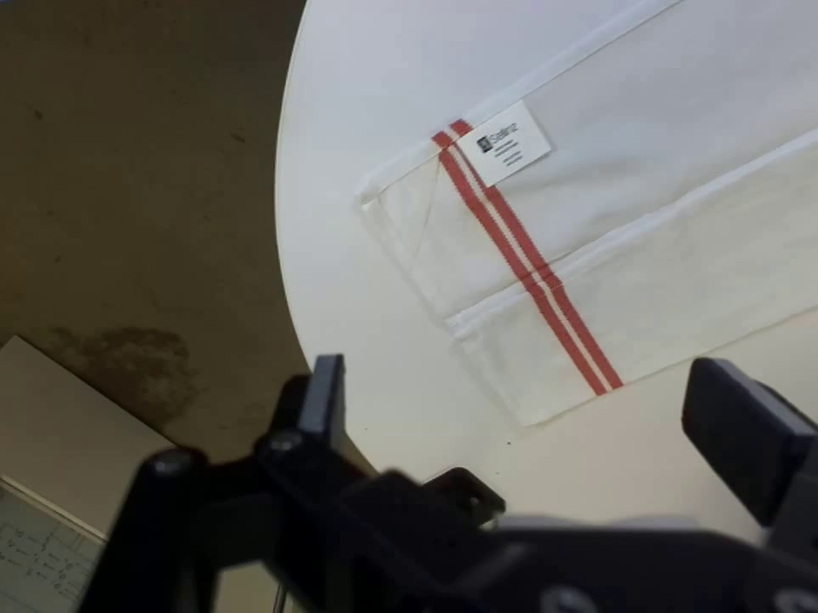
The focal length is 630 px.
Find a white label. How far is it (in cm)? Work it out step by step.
Position in the image: (513, 145)
Edges: (471, 165), (538, 124)
Size in the image = √((538 − 471)² + (165 − 124)²) = 79 px
Physical size ≈ 5.2 cm
Distance = focal length × physical size / size in the image = 630 × 5.2 / 79 = 41.5 cm
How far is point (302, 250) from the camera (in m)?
0.485
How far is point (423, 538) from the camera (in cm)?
8.5
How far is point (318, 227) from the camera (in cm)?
47.3
